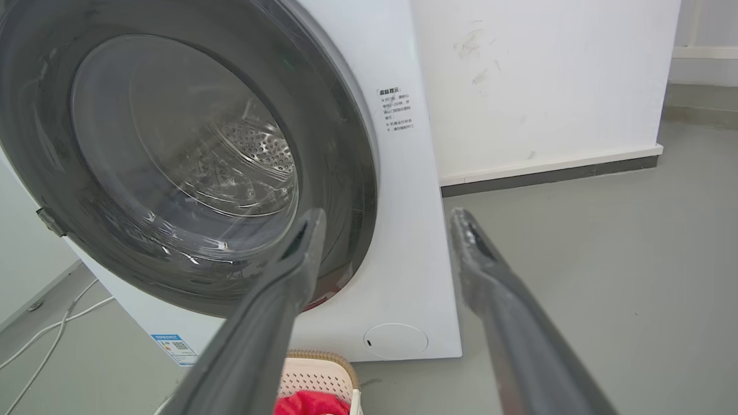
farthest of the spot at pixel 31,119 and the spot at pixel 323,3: spot at pixel 31,119
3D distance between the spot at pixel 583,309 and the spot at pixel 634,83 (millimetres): 621
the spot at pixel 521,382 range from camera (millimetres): 61
